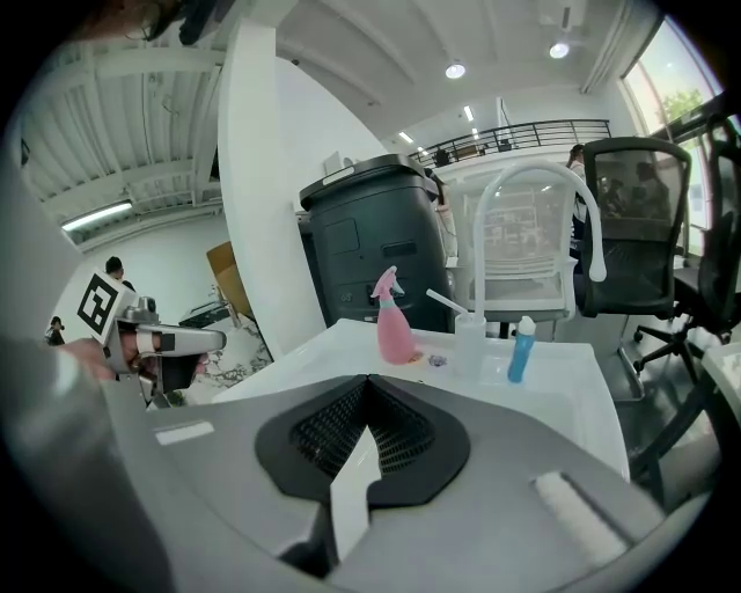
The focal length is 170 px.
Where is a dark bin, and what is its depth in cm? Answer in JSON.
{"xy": [376, 249], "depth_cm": 62.6}
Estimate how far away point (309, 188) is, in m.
0.588
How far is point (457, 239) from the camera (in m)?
0.614
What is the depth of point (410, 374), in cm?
34.1
